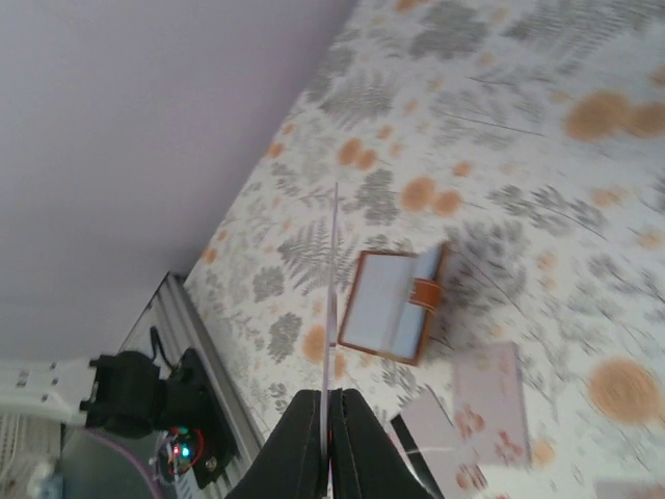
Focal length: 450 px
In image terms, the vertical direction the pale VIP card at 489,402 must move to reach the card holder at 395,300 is up.
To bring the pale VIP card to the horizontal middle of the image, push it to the left.
